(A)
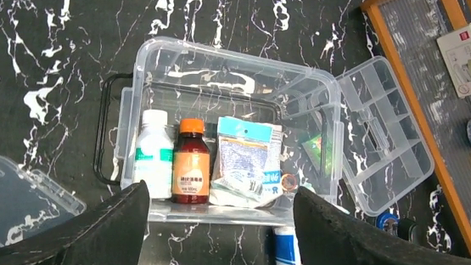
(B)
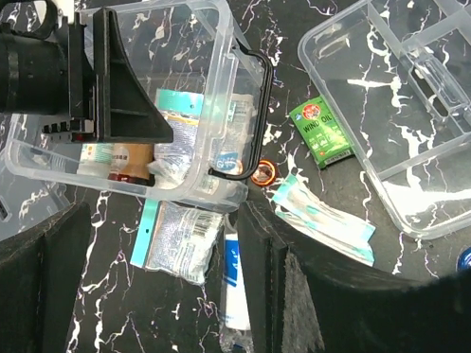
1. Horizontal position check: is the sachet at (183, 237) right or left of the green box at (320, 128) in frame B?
left
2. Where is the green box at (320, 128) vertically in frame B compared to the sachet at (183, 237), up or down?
up
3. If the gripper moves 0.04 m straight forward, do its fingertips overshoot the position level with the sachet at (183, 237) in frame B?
No.
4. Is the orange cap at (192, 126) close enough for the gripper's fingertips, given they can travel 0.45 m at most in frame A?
Yes.
